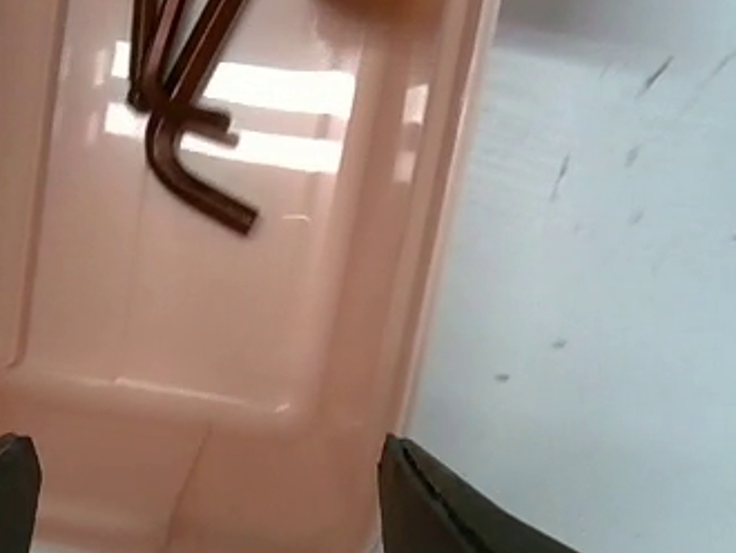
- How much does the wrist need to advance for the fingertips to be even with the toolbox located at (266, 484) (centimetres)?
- 4.8 cm.
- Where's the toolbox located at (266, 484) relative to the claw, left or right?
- Right.
